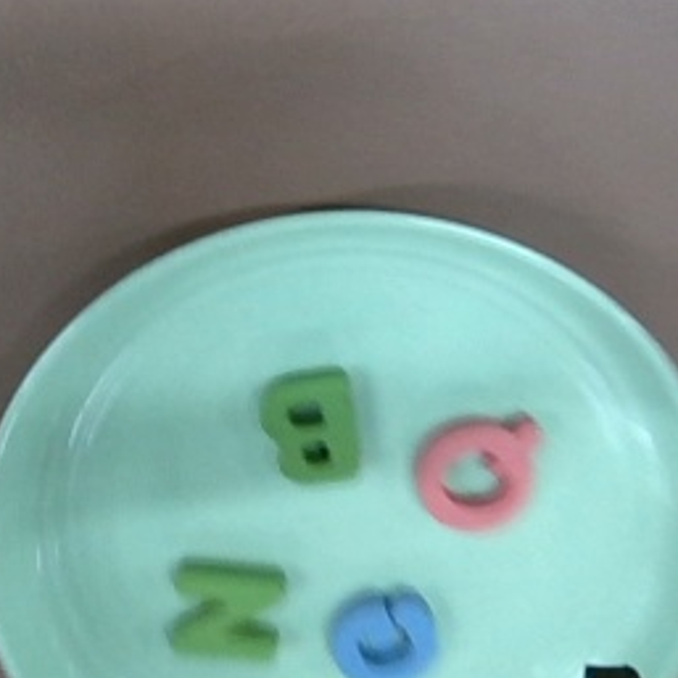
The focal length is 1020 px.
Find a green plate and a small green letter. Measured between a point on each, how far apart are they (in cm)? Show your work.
Green plate: pixel (135, 457), depth ≈ 28.2 cm
Small green letter: pixel (304, 410), depth ≈ 27.8 cm
Offset in the image plane ≈ 4.9 cm
Depth offset = 28.2 - 27.8 = 0.4 cm
Distance = √(offset in the image plane² + depth offset²) = √(4.9² + 0.4²) = 4.9 cm
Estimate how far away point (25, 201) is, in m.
0.263
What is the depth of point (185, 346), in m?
0.271
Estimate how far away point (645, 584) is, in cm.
29.0
